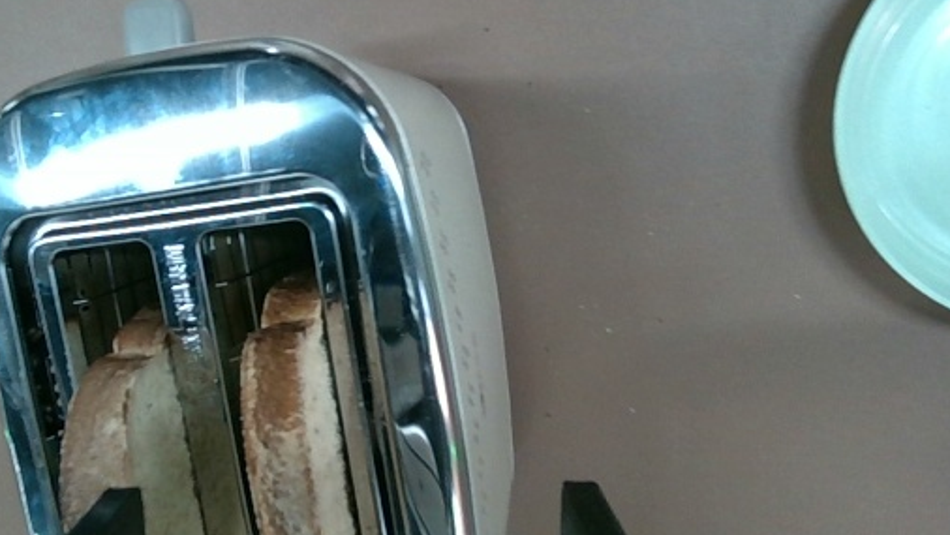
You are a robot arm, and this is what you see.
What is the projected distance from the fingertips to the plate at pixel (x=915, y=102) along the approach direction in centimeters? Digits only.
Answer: 17.4
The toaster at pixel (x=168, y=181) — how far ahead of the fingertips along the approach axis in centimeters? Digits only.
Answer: 5.6
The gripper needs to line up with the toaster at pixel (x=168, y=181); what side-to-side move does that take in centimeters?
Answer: left: 5.9
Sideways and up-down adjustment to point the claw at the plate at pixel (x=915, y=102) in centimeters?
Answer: right: 24.4 and up: 10.5
